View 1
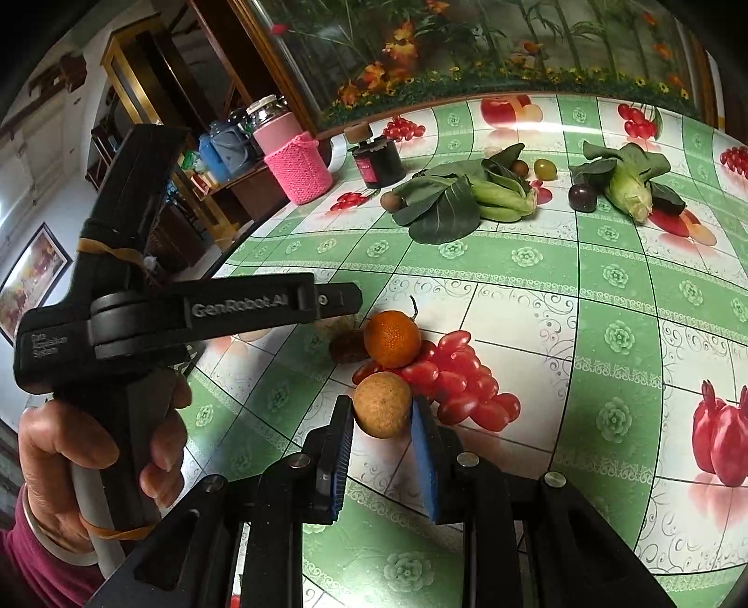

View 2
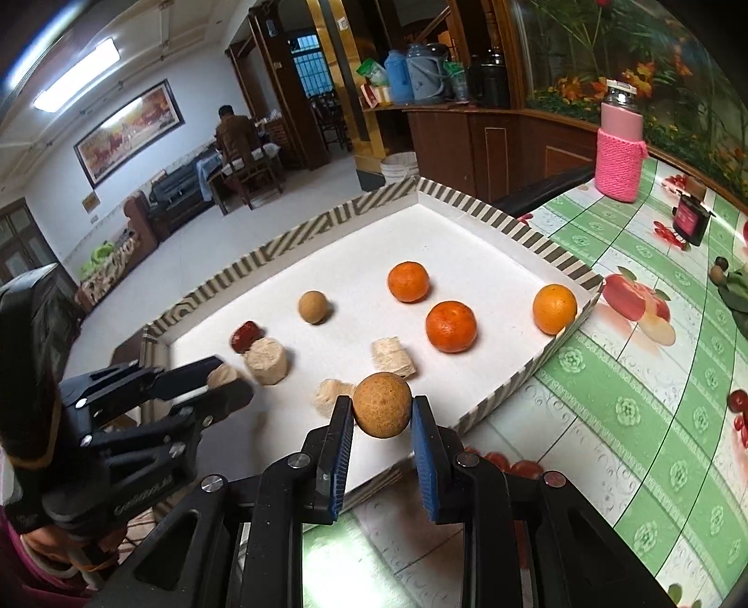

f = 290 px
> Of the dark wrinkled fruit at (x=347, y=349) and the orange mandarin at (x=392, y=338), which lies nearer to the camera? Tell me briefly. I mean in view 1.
That's the orange mandarin.
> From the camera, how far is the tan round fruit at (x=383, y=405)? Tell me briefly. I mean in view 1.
That's 11.0 cm.
